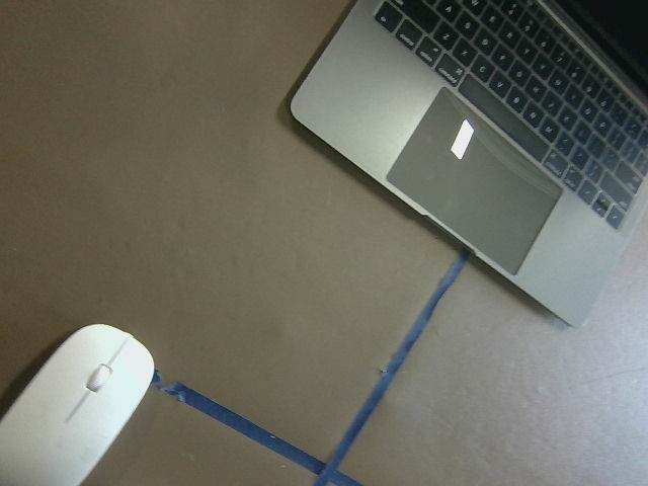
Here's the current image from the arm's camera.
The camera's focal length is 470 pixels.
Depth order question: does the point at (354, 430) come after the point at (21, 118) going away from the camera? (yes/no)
Yes.
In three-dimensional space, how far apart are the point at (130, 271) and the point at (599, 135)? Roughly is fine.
39 cm.
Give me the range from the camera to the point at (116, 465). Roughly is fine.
30 cm.
